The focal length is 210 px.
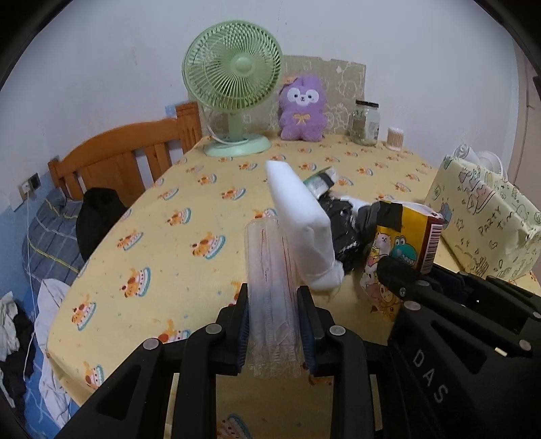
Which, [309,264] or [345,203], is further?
[345,203]

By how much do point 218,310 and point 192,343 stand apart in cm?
9.9

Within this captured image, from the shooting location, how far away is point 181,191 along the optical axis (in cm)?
32.7

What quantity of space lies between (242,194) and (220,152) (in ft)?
0.733

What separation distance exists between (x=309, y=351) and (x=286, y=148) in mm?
513

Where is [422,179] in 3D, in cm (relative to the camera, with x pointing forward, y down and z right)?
(36.8, -12.8, 33.5)

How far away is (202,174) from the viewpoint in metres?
0.376

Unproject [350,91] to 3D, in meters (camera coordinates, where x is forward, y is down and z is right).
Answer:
(0.543, -0.490, 0.260)

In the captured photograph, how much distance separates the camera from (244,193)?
312 mm

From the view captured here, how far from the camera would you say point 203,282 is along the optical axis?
18.2cm

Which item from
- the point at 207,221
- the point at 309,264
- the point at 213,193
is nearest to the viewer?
the point at 309,264

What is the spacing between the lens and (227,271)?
0.192 metres

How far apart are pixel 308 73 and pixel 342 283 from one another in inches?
26.17

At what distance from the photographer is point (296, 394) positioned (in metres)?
0.105

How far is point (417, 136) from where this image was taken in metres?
0.612

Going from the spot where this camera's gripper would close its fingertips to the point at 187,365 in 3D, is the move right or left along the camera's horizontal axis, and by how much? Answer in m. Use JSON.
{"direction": "left", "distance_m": 0.027}

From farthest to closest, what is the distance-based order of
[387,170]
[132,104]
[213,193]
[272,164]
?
[132,104], [387,170], [213,193], [272,164]

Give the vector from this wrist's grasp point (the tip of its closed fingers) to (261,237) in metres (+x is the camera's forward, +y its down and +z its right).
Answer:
(0.002, -0.034, -0.007)

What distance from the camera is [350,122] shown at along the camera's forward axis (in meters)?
0.549

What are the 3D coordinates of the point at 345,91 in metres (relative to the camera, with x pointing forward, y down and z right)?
(0.546, -0.487, 0.244)

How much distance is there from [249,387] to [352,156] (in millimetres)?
496

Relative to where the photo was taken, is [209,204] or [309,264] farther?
[209,204]

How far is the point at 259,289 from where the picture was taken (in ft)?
0.340

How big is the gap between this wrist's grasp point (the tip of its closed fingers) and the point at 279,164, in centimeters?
8.6

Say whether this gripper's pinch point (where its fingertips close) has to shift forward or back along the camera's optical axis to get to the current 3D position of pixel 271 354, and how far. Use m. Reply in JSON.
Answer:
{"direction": "back", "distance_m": 0.048}

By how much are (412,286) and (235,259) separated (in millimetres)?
162

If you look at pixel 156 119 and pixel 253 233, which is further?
pixel 156 119
